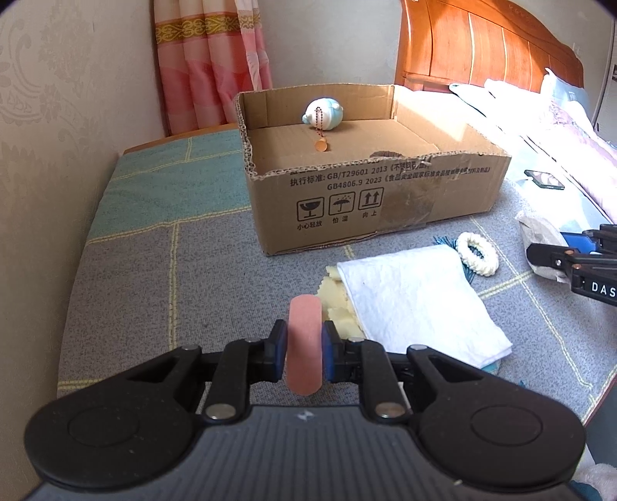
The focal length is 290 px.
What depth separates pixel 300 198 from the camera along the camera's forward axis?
19.4cm

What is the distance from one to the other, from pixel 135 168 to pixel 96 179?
5.9cm

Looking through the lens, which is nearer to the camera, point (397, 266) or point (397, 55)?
point (397, 266)

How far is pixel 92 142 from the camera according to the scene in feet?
0.945

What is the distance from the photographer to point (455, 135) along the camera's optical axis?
29.0 cm

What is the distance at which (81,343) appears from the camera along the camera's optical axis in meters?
0.171

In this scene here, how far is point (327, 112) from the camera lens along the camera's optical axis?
1.109 feet

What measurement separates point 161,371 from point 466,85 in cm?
139.3

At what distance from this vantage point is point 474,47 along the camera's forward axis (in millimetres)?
874

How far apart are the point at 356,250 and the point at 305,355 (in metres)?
0.128

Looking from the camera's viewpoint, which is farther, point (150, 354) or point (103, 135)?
point (103, 135)

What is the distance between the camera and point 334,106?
1.108ft

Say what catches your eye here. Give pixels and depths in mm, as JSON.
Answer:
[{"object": "pink curtain", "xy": [212, 62], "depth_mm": 612}, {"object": "cream scrunchie", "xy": [477, 254], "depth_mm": 232}, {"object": "folded white cloth", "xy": [417, 301], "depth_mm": 183}, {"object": "open cardboard box", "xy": [386, 193], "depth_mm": 211}, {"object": "small blue-and-white plush", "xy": [323, 113], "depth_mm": 338}]

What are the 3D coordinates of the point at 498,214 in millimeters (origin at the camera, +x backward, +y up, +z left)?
(-277, 51, -224)

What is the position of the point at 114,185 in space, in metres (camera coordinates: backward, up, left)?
(-0.311, 0.096, 0.251)

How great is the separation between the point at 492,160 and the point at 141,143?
60.4 cm

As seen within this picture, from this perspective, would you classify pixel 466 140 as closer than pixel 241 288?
No

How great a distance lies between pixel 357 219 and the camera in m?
0.225
